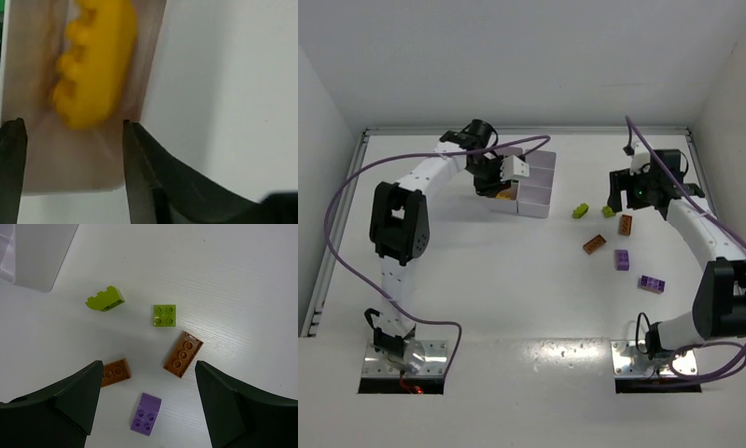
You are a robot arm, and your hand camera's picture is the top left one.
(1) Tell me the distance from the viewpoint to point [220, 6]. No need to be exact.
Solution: Roughly 20 centimeters
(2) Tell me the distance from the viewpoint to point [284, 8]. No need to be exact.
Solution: Roughly 20 centimeters
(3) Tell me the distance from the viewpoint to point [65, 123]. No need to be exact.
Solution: Roughly 18 centimeters
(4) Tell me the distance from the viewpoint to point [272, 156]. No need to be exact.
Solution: Roughly 24 centimeters
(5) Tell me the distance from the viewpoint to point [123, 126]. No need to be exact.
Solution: Roughly 16 centimeters
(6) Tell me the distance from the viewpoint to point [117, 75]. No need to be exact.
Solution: Roughly 18 centimeters
